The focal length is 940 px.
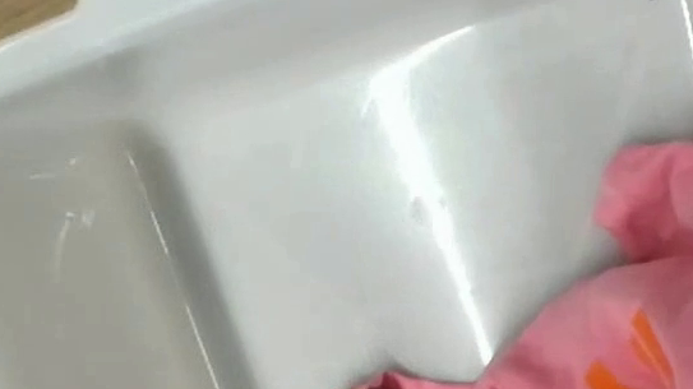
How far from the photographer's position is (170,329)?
382 mm

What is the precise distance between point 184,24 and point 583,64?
0.431 feet

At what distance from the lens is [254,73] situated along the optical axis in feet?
1.13

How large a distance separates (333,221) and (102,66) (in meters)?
0.11

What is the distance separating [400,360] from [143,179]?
0.404 feet

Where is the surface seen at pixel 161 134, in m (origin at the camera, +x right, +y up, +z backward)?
(-0.070, 0.022, -0.374)

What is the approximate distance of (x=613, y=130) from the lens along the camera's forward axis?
12.13 inches

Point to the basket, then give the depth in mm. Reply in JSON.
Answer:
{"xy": [324, 205], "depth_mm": 355}

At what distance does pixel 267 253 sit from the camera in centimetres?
36.9

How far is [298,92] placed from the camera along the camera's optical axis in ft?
1.14

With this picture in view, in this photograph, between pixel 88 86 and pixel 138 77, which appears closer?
pixel 88 86

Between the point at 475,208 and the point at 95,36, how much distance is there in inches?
5.54

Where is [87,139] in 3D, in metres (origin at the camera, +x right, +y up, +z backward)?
(-0.093, 0.019, -0.359)

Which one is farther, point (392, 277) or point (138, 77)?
point (392, 277)

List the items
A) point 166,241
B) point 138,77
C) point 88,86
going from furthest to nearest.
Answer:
point 166,241
point 138,77
point 88,86

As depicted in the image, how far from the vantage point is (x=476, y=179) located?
0.33 metres

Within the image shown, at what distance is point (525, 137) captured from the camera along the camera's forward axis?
320 mm

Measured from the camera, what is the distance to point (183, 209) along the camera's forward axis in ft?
1.24
